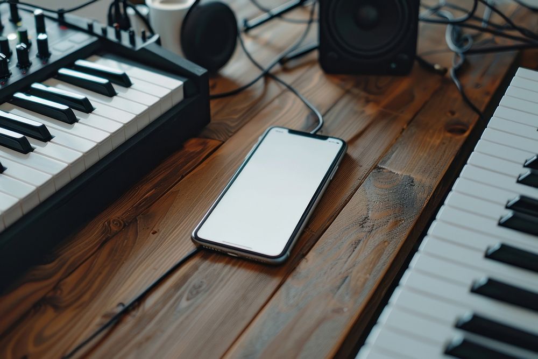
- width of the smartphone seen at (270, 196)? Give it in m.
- about 0.078 m
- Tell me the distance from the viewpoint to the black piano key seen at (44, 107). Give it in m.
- about 0.748 m
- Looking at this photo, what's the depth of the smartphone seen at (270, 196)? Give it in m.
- about 0.751 m
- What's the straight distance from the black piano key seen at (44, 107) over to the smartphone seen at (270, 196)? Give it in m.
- about 0.216 m
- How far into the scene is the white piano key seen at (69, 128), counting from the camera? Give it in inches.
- about 29.1 in
